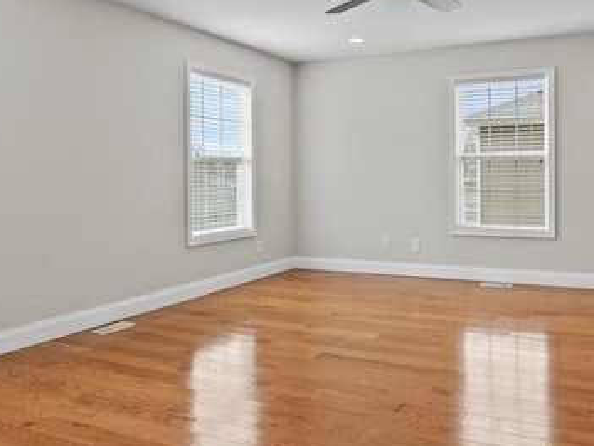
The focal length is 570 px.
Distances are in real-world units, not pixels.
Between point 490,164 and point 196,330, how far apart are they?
347 cm

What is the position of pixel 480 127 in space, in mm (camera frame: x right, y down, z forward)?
(1962, -1024, 5880)

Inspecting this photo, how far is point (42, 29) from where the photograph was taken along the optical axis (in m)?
4.04

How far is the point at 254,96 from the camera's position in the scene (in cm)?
622

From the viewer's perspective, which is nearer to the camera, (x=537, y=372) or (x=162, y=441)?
(x=162, y=441)

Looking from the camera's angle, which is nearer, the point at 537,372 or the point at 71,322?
the point at 537,372

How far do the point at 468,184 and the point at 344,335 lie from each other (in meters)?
2.73

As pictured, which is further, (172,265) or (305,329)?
(172,265)

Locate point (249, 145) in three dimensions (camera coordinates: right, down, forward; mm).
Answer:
(-496, -846, 6209)

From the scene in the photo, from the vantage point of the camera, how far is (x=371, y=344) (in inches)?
152

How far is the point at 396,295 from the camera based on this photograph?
211 inches

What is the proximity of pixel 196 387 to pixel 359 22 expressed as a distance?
3.40m

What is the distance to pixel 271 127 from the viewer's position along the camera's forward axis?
6.56 meters

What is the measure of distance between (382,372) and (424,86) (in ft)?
12.3

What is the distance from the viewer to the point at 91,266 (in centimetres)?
452

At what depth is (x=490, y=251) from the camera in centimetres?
588

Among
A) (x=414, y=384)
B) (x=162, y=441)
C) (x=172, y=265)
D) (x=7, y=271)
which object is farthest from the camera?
(x=172, y=265)

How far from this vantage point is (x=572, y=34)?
523 cm

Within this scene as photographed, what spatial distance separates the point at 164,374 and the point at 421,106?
4056 millimetres

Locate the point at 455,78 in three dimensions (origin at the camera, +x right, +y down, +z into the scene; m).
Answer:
(1.70, -1.55, 5.89)

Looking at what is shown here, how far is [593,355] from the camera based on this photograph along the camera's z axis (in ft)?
11.3

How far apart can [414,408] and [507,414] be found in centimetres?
43

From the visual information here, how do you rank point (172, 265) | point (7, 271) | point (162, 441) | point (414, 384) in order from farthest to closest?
1. point (172, 265)
2. point (7, 271)
3. point (414, 384)
4. point (162, 441)
